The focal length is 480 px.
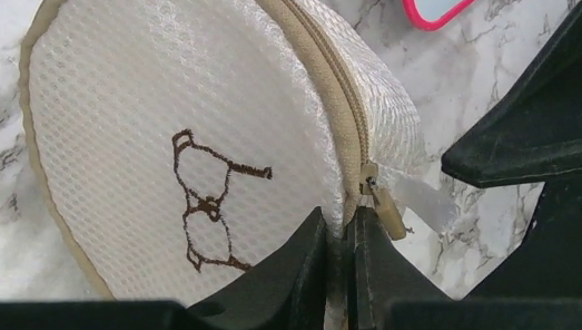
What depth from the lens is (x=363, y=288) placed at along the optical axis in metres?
0.084

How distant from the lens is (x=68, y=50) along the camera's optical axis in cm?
17.9

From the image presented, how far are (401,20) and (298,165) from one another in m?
0.239

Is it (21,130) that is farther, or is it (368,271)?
(21,130)

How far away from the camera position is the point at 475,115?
1.149 ft

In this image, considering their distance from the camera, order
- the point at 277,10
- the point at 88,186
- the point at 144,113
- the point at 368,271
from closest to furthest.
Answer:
the point at 368,271
the point at 277,10
the point at 144,113
the point at 88,186

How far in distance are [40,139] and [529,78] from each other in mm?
182

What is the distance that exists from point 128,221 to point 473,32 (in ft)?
0.957

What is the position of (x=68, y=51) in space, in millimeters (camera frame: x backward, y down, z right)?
(-179, -39, -76)

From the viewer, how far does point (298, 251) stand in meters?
0.105

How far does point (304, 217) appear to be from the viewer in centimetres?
14.1

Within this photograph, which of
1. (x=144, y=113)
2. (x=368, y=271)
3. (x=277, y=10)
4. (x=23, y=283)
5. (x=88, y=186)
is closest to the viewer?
(x=368, y=271)

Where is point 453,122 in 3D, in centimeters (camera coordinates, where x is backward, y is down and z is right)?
(-34.2, -3.2, 12.0)

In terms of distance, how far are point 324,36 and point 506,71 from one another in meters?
0.288

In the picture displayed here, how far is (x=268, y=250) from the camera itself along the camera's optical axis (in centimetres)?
15.4

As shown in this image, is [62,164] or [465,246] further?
[465,246]

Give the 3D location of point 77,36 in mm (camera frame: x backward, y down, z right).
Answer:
(-175, -44, -71)

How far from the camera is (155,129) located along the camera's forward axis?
0.167 m

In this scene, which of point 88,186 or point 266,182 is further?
point 88,186

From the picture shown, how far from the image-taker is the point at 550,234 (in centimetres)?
16.0

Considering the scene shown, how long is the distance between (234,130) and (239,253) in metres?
0.041

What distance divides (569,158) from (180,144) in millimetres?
115

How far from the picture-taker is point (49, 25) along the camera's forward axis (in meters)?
0.180
